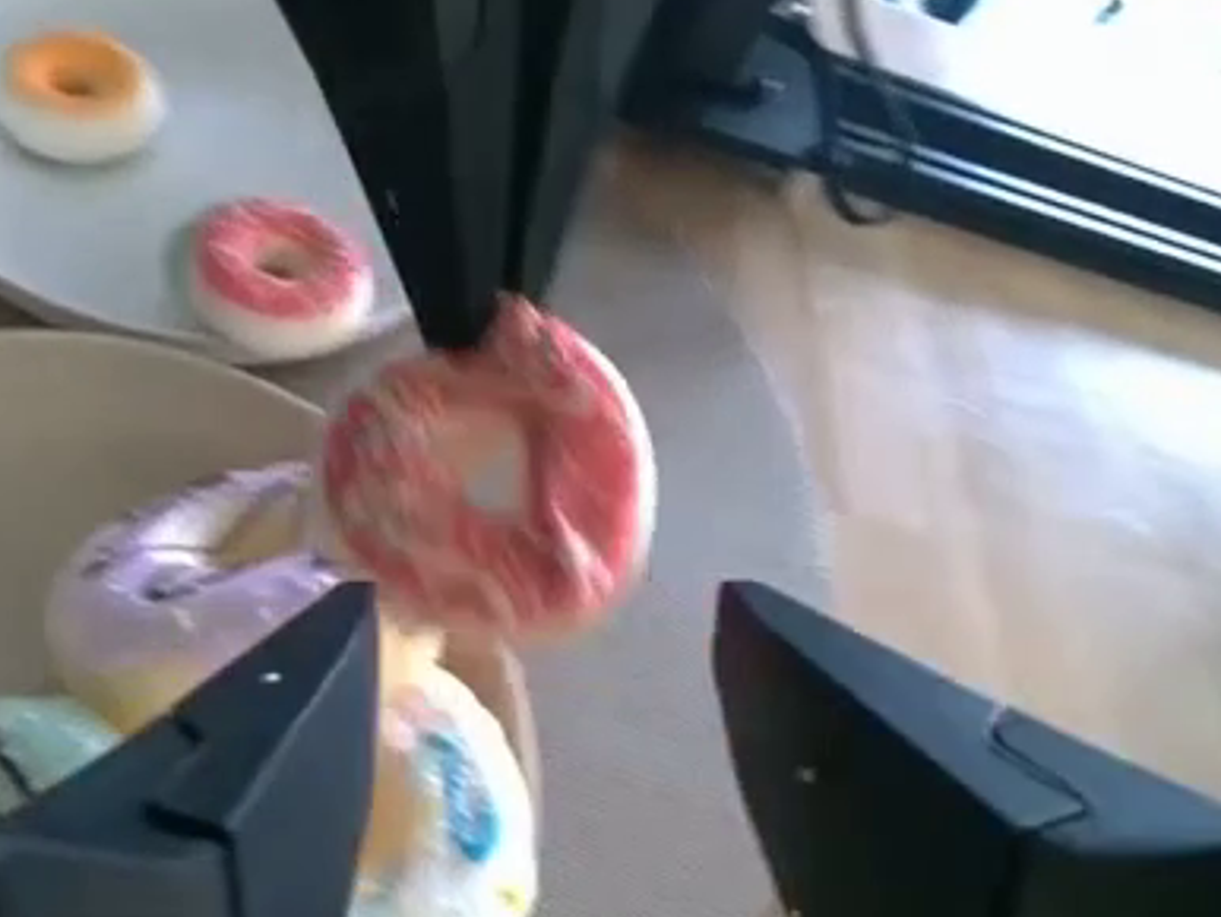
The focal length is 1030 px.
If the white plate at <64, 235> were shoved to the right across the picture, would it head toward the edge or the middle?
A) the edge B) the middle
B
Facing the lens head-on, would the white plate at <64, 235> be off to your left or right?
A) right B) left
A
